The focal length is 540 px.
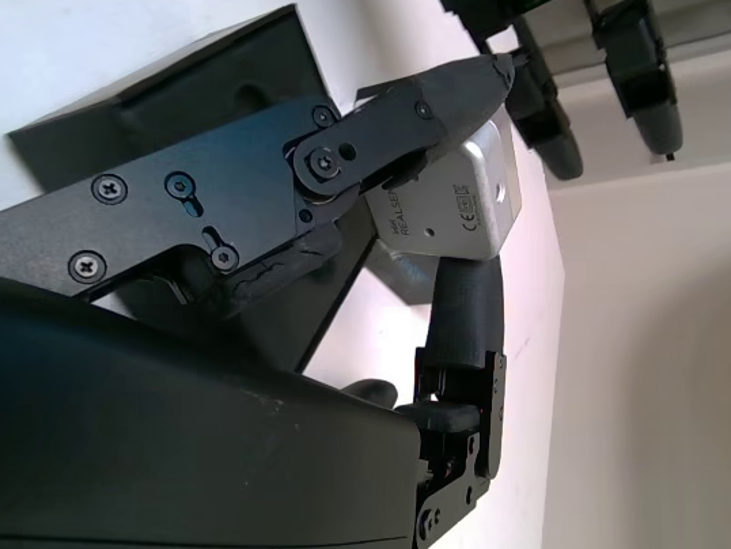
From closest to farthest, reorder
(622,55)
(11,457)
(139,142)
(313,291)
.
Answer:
(11,457) < (139,142) < (313,291) < (622,55)

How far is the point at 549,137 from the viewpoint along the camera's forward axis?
11.87 inches

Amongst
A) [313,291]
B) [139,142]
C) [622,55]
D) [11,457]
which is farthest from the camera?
[622,55]

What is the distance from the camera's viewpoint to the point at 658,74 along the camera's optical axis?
0.26 metres

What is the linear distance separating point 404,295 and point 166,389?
265 millimetres

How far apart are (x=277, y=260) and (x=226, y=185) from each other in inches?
0.58

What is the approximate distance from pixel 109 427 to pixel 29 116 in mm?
113

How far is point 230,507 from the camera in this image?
0.06 m

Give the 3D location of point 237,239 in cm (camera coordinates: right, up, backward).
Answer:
(-1.9, 0.5, -8.0)

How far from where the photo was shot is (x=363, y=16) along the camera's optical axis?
321 mm

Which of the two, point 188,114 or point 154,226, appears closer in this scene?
point 154,226

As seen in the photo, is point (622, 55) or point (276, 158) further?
point (622, 55)

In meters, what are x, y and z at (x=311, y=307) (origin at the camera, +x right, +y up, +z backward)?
(-0.017, -0.010, -0.168)

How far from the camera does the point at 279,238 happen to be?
0.08 m

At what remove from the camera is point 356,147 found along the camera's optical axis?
3.68 inches

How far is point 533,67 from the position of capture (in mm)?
281

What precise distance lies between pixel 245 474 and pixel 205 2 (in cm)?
18.8

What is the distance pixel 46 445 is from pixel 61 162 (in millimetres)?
100

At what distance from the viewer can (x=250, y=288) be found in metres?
0.09

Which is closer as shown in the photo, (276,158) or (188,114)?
(276,158)

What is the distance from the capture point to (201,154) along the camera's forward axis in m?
0.08

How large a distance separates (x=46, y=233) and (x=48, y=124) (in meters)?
0.08

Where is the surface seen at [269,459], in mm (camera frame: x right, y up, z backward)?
(-12, -24, -68)
